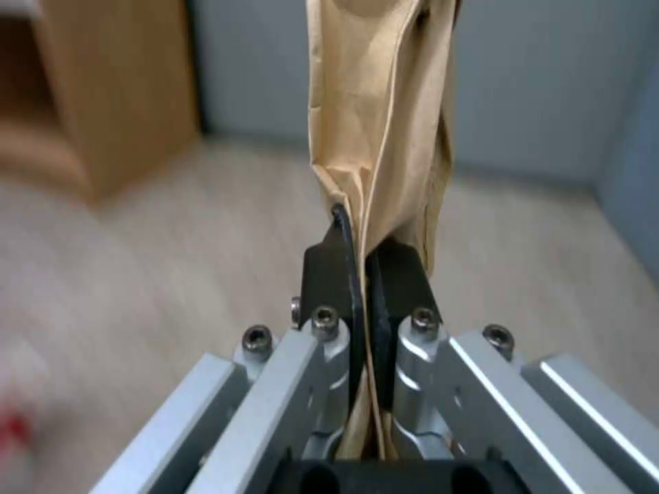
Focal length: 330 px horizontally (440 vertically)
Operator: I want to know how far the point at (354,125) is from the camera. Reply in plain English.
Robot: Close to 0.132 meters.
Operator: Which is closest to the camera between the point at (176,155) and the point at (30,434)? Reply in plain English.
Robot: The point at (30,434) is closest.
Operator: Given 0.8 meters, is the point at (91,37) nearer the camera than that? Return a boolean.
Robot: true
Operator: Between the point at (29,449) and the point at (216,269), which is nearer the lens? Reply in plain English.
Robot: the point at (29,449)
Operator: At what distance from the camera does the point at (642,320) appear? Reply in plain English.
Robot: It's roughly 0.446 meters from the lens.
